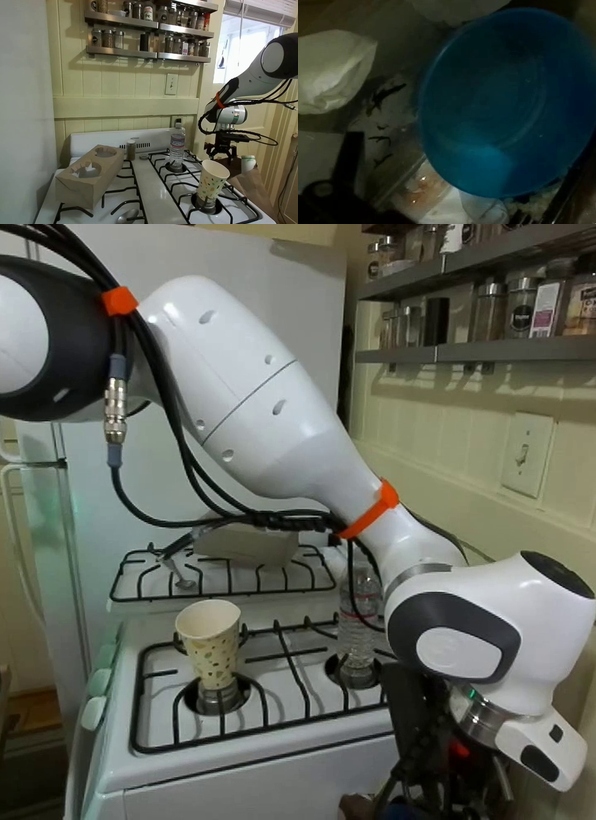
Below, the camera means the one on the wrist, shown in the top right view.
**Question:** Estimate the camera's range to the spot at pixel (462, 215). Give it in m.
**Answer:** 0.307m

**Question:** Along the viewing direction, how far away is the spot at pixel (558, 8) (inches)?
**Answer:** 11.9in

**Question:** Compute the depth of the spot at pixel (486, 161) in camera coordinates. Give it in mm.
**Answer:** 315mm

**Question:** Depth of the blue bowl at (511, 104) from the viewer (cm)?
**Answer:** 32.0cm

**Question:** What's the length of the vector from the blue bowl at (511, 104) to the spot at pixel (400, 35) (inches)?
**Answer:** 3.7in

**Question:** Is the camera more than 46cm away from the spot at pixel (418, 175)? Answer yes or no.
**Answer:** No

